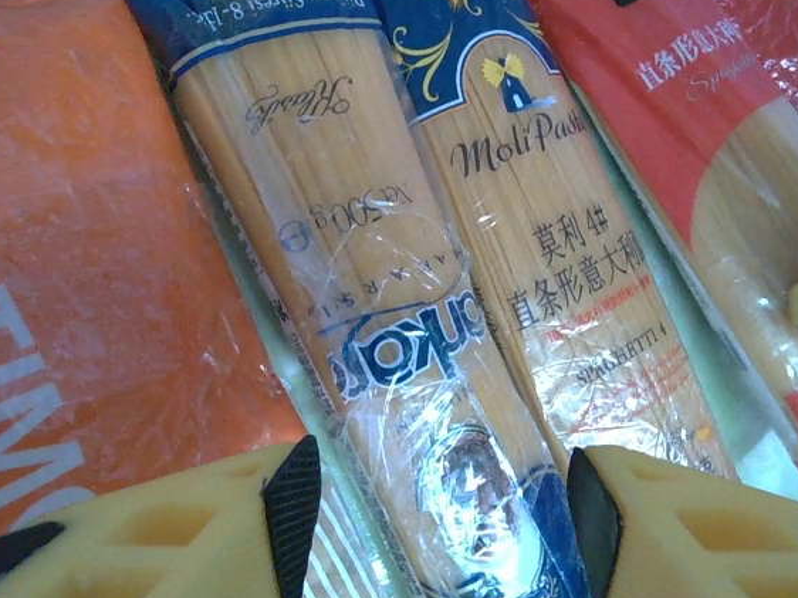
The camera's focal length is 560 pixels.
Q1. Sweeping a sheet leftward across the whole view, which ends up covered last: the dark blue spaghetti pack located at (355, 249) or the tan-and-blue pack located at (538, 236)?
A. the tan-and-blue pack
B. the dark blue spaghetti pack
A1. B.

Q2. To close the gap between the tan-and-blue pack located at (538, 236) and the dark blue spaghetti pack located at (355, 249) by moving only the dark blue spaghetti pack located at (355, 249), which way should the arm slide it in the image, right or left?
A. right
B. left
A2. A.

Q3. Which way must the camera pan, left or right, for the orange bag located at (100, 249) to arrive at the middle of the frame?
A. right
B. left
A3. B.

